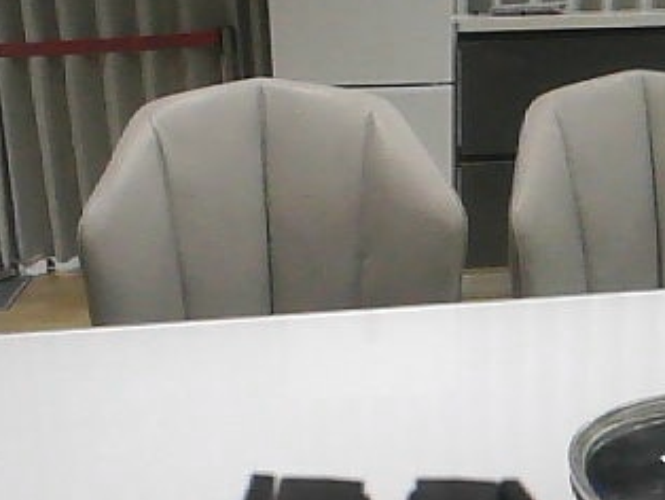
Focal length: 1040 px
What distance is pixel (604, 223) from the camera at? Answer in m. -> Somewhere near 1.389 metres.
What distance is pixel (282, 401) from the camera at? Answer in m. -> Somewhere near 0.724 metres.
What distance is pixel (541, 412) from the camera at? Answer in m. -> Somewhere near 0.688 metres.
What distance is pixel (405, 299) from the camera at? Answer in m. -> Somewhere near 1.342 metres.
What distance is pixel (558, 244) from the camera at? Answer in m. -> Somewhere near 1.320 metres.
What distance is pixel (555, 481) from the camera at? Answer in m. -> Somewhere near 0.589 metres.
